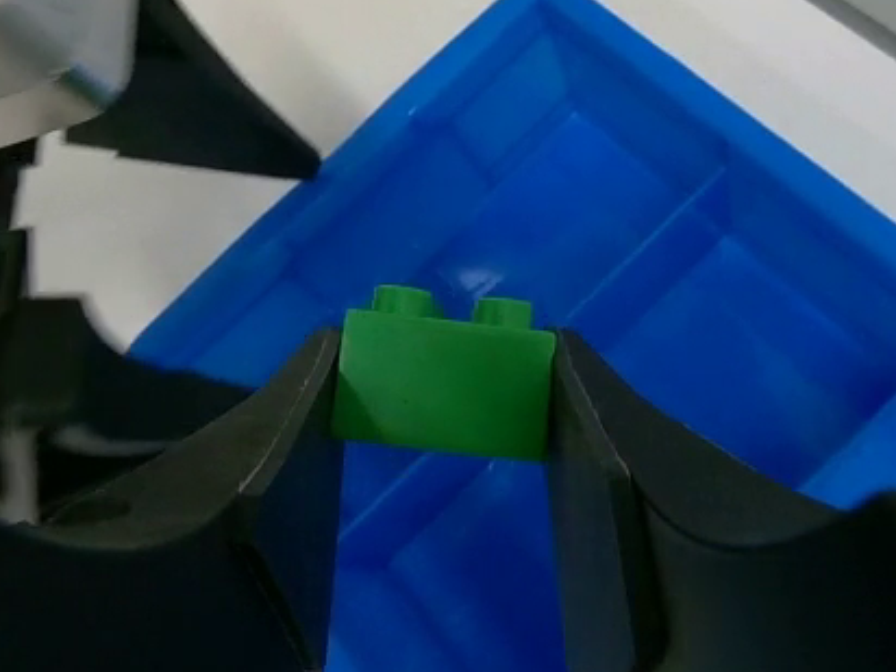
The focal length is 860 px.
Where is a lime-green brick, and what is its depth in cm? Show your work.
Pixel: (427, 381)
Opposite edges: (437, 448), (451, 320)
Size in the image = √((451 − 437)² + (448 − 320)²) = 129 px
Physical size ≈ 1.8 cm
Depth = focal length × physical size / size in the image = 860 × 1.8 / 129 = 12.0 cm
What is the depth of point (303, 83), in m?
0.41
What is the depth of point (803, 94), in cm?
33.9
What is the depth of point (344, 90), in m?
0.40
